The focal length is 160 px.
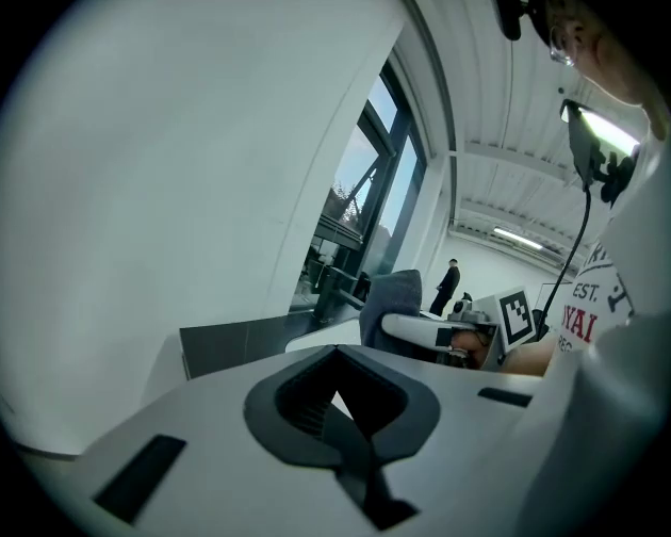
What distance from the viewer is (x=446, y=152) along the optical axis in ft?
5.32

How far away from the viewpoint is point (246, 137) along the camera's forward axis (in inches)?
9.84

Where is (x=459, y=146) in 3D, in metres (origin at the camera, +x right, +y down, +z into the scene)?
(1.590, -1.556, 1.455)

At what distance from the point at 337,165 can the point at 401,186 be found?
5.061 ft

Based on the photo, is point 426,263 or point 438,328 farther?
point 426,263

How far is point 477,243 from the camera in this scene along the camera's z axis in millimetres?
3198

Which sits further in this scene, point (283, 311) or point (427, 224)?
point (427, 224)

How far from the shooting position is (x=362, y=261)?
51.41 inches

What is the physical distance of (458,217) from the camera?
132.53 inches

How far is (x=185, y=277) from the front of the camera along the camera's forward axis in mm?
259

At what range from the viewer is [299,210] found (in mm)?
418

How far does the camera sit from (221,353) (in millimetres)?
265

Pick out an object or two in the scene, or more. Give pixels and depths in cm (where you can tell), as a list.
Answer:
- cloth [393, 305]: 17.5 cm
- person [449, 287]

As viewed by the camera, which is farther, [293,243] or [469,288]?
[469,288]

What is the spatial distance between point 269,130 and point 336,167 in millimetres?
231

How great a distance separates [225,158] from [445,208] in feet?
10.75

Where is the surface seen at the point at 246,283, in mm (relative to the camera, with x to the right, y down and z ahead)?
(-224, 39, 376)

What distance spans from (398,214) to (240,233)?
200.8cm
